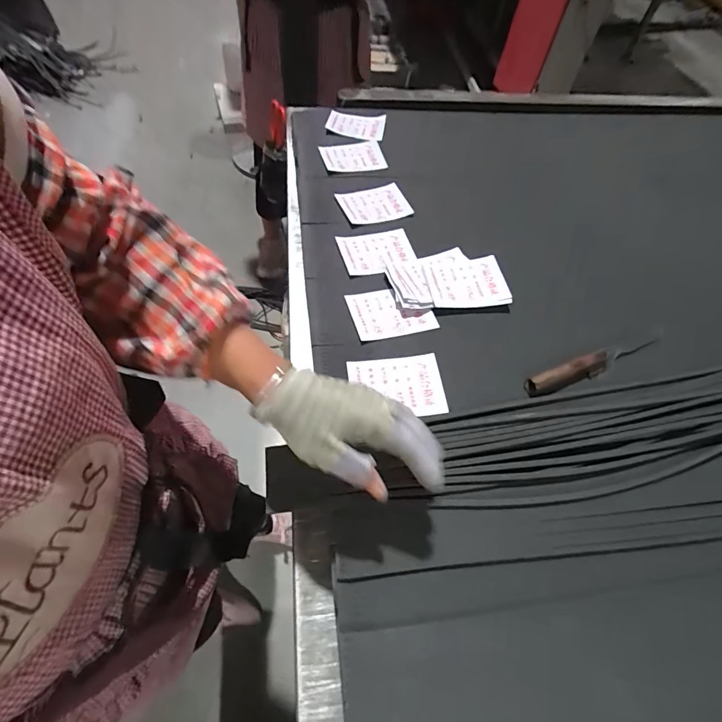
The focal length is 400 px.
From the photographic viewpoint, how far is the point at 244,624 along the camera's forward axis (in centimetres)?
101.5

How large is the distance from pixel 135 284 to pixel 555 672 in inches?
18.04

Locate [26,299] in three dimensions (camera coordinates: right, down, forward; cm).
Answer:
(-16.4, -3.0, 19.8)

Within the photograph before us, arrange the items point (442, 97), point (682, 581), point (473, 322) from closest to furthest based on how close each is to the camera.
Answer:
point (682, 581), point (473, 322), point (442, 97)

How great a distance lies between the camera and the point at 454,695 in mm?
316

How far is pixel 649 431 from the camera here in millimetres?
440

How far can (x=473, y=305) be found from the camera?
0.524 metres

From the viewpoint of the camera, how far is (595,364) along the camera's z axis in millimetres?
479

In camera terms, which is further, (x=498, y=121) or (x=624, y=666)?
(x=498, y=121)

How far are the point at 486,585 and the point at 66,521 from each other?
32.4 centimetres

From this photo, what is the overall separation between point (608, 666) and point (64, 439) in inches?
17.22

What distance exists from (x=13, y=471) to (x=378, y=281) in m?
0.420

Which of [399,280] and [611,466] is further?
[399,280]

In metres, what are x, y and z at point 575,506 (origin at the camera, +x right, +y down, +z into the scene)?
(0.211, 0.143, 0.396)

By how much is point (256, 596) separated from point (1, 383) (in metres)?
1.100

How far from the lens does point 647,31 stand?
1932 millimetres

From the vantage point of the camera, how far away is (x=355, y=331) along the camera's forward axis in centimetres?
48.9

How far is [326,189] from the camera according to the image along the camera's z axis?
0.613 meters

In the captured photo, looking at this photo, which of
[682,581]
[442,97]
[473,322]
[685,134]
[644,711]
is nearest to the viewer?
[644,711]

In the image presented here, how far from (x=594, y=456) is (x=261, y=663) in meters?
0.982

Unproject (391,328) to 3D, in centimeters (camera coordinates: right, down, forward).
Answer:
(3.8, -4.0, 49.6)

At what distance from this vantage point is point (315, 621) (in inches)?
14.93

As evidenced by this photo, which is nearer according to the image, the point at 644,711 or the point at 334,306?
the point at 644,711
